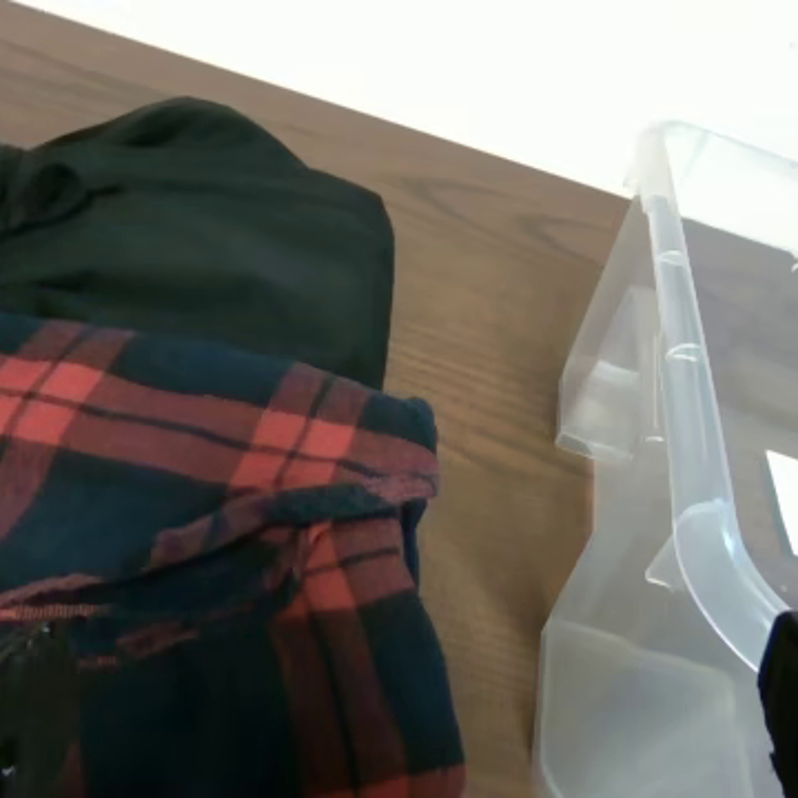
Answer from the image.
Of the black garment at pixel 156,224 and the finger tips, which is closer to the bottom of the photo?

the finger tips

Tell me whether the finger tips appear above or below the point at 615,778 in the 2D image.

above

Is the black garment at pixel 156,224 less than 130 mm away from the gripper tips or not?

no

